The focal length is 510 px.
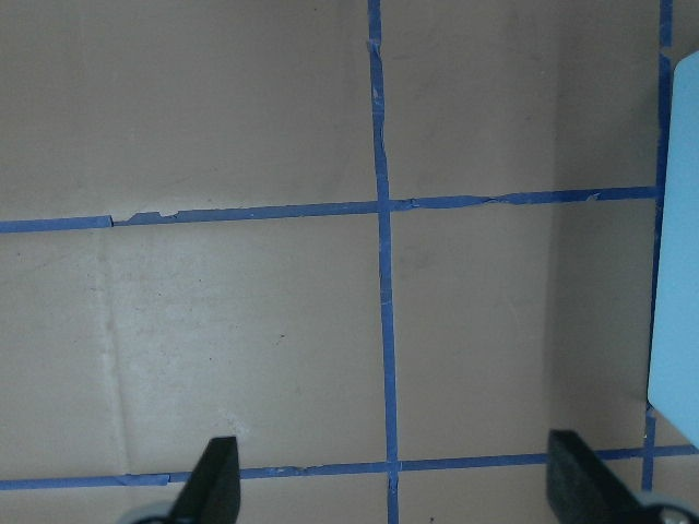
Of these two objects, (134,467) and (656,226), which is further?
(134,467)

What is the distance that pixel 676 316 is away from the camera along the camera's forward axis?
41.0cm

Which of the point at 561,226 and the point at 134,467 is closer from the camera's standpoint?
the point at 561,226

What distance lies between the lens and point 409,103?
16.49 inches

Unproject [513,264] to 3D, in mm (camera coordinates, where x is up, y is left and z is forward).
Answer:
(-2, -141, 441)

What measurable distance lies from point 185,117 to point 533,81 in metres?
0.288

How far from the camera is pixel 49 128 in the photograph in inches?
16.54

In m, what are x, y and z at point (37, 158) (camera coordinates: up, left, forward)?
(0.087, 0.263, 0.424)

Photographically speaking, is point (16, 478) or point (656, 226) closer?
point (656, 226)

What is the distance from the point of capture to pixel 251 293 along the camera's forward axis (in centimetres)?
44.4

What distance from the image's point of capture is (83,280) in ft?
1.446

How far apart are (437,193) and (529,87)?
11.3cm

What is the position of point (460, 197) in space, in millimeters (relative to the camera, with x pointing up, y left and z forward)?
(55, -92, 432)

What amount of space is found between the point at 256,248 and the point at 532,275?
24.1cm

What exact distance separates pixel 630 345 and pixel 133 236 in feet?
1.466

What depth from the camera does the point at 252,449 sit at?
46.7 centimetres

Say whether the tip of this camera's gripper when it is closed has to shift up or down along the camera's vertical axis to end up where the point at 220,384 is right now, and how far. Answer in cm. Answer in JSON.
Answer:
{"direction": "down", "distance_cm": 5.3}

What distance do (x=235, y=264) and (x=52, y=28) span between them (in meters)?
0.239

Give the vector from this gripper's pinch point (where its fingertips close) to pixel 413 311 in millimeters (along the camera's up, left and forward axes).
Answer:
(14, -42, 287)

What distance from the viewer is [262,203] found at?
1.415ft

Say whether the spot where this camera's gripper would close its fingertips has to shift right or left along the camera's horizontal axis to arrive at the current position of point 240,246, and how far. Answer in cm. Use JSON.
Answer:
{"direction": "left", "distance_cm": 10.7}

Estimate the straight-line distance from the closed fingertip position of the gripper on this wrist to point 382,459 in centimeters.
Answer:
33.3

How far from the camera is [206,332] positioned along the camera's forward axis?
0.449 metres

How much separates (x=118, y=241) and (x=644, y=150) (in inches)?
17.85

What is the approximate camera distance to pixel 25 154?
42.3 cm
